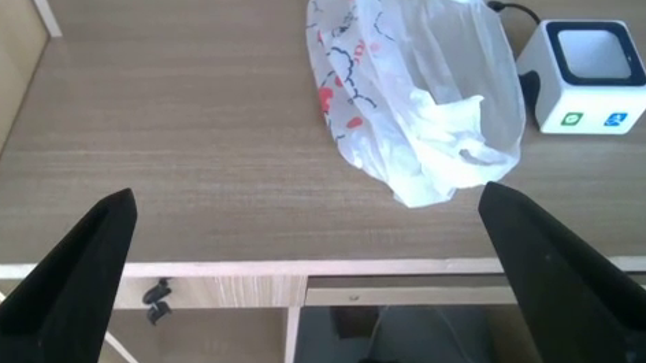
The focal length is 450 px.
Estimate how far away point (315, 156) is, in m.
0.473
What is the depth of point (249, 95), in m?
0.524
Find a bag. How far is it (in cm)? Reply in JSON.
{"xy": [457, 108], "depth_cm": 34.0}
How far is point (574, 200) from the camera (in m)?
0.447
